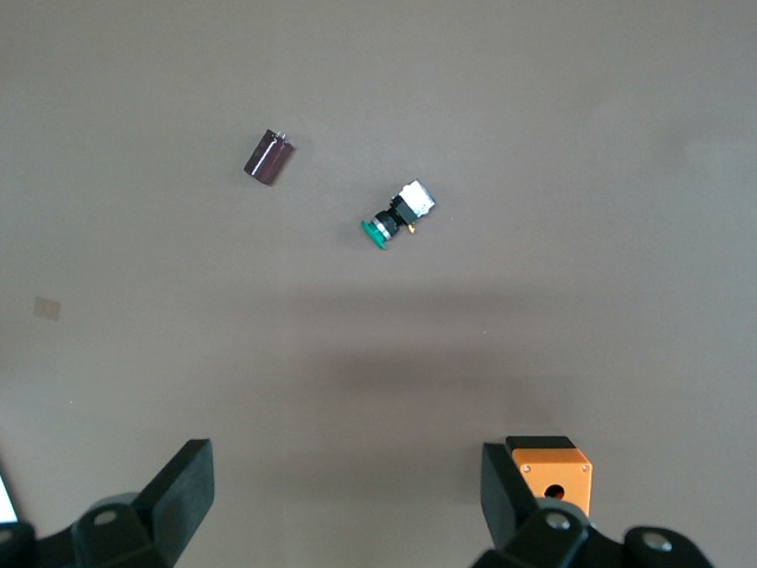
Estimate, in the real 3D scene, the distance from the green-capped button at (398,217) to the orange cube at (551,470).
around 12 inches
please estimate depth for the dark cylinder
around 19 inches
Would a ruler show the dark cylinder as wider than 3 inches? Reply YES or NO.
NO
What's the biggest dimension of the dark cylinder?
around 2 inches
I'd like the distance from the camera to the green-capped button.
around 19 inches
